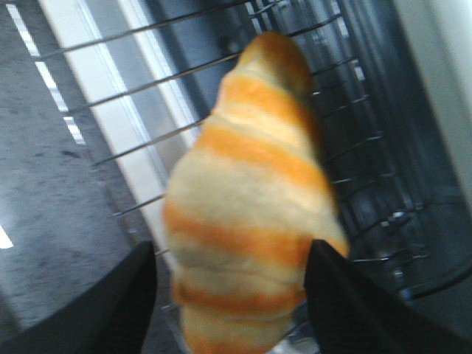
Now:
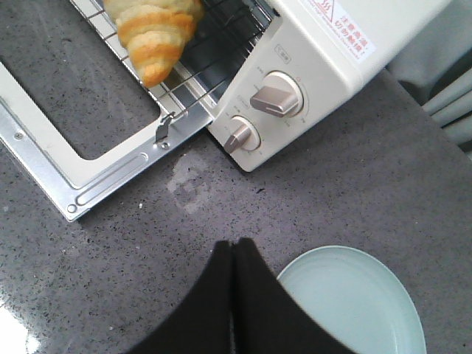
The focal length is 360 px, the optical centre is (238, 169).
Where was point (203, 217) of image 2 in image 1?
hidden
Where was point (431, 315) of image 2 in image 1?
out of view
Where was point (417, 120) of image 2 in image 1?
hidden
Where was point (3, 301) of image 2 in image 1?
out of view
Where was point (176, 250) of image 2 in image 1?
hidden
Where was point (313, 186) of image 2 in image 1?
hidden
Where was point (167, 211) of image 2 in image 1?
hidden
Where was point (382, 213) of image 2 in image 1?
hidden
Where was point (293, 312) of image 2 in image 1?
on the gripper
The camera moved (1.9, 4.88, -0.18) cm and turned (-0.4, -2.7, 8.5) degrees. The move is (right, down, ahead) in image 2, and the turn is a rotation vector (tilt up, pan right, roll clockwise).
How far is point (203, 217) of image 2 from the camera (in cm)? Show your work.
In image 1: hidden, so can't triangulate
Depth ≈ 37.9 cm
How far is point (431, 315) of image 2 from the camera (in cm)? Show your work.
In image 1: out of view, so can't triangulate
Depth ≈ 44.0 cm
